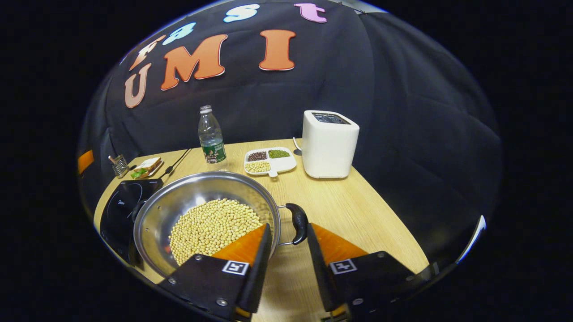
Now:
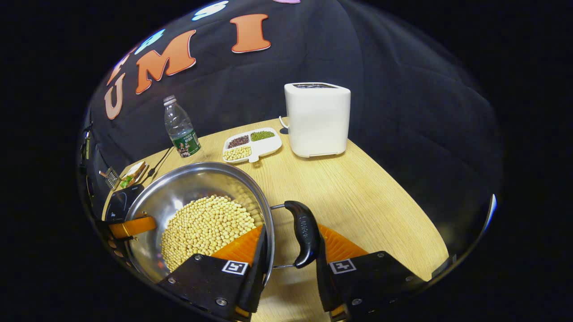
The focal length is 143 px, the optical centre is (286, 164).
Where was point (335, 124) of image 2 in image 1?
[343, 153]
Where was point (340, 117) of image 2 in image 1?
[348, 149]
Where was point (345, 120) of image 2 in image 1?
[351, 151]
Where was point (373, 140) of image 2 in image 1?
[374, 165]
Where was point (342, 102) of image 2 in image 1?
[351, 135]
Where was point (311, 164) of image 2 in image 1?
[319, 184]
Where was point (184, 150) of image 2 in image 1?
[212, 157]
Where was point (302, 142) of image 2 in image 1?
[314, 165]
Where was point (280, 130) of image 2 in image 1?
[294, 151]
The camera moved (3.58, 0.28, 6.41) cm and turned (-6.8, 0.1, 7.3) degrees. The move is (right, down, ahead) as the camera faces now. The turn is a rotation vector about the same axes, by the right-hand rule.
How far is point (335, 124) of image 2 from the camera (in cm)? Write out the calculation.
In image 1: (343, 153)
Lens distortion: too large to triangulate
Depth by eye ≈ 24.8 cm
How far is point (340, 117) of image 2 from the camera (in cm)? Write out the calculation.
In image 1: (348, 149)
Lens distortion: too large to triangulate
Depth by eye ≈ 24.0 cm
